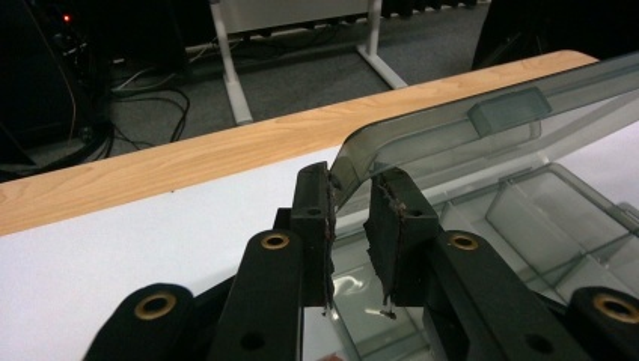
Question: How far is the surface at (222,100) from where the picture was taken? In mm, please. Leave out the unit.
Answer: 1520

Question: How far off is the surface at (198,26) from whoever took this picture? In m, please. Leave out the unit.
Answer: 1.749

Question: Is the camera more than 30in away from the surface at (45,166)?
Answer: Yes

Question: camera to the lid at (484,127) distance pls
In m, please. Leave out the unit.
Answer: 0.086

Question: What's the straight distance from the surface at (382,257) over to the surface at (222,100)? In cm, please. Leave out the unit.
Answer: 156.0

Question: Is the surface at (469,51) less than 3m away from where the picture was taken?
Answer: Yes

